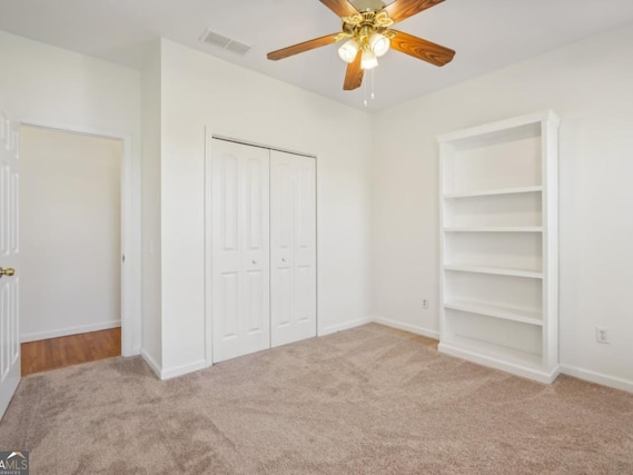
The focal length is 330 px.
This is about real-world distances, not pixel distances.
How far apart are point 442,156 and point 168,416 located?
3.19m

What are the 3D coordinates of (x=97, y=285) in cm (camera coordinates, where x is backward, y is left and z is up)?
(-405, 268, -58)

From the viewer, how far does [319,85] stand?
11.5 ft

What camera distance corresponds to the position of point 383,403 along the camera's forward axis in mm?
2319

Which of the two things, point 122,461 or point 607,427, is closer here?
point 122,461

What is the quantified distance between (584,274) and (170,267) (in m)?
3.37

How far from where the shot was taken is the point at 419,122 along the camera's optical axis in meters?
3.82

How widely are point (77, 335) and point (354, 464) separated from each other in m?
3.65

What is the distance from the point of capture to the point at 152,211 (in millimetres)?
2855

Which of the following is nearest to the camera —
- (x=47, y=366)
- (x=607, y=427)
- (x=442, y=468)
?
(x=442, y=468)

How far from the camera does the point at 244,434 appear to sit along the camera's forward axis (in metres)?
1.96

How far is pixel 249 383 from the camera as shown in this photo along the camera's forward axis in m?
2.61

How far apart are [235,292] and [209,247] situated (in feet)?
1.67

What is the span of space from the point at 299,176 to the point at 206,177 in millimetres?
1069

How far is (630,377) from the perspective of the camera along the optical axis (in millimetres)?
2493

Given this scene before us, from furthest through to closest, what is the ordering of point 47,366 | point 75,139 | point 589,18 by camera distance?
point 75,139 > point 47,366 > point 589,18

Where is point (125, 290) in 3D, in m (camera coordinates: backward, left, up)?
(-3.10, 1.79, -0.50)

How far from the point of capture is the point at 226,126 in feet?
9.93

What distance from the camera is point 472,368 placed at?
2.90m

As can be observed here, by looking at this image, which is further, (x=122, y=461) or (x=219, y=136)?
(x=219, y=136)

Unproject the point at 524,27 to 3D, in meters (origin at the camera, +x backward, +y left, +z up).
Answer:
(-2.53, -1.57, 1.59)

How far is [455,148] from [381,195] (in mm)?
1085
